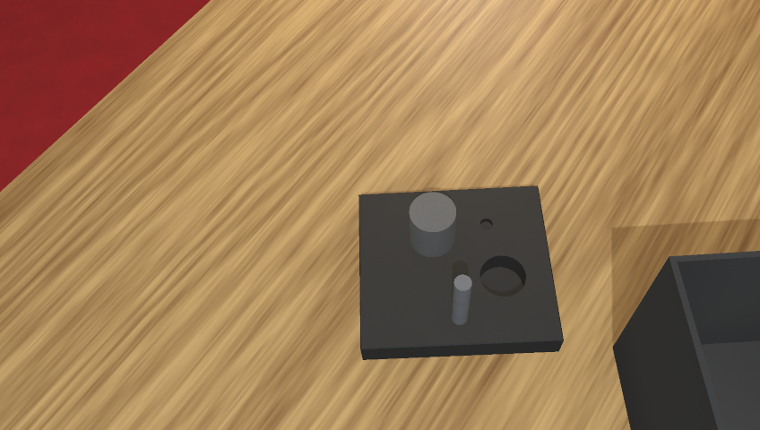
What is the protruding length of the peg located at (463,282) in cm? 3.4
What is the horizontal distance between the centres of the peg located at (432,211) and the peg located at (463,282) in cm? 4.0
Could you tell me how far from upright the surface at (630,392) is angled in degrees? 0
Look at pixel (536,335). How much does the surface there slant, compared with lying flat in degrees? 1
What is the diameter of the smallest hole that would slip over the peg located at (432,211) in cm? 2.0
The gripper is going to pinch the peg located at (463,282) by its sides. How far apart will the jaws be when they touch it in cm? 0.7
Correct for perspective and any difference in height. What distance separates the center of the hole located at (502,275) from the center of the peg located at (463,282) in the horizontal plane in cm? 2.8
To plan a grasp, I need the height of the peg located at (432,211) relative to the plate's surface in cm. 2.2
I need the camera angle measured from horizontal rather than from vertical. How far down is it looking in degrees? 59
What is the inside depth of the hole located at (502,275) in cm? 1.1
